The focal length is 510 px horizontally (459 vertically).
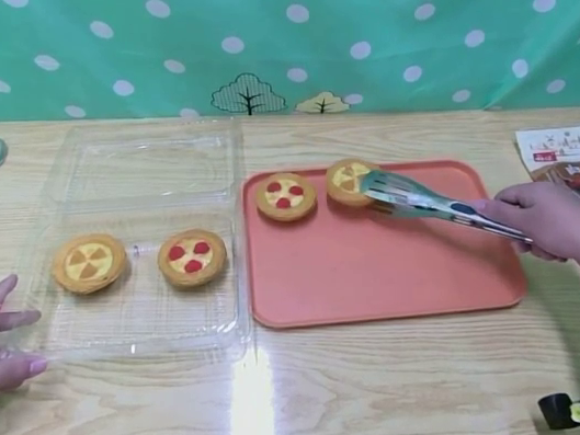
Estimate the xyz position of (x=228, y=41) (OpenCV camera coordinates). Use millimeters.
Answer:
(-74, -233, 589)

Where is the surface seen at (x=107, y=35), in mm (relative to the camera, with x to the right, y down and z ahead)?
(-219, -241, 592)

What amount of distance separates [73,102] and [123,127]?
0.247 feet

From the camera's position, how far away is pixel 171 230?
60.1 cm

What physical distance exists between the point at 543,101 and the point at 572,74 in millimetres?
64

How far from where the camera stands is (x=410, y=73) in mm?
663

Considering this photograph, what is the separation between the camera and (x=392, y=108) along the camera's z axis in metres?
0.73

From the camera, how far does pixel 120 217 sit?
61.8 cm

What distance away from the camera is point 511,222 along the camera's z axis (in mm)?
493

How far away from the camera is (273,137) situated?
714 millimetres

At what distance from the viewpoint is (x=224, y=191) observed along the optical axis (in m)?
0.63

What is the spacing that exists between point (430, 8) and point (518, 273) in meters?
0.36

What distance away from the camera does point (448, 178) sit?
65.6 cm

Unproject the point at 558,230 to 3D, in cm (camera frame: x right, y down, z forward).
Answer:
(23.5, 1.2, 44.8)

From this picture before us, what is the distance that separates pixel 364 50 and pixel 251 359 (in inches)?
16.20

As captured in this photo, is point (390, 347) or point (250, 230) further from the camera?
point (250, 230)

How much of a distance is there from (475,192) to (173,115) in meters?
0.43

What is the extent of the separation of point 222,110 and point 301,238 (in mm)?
251

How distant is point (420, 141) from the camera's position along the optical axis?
70.3cm
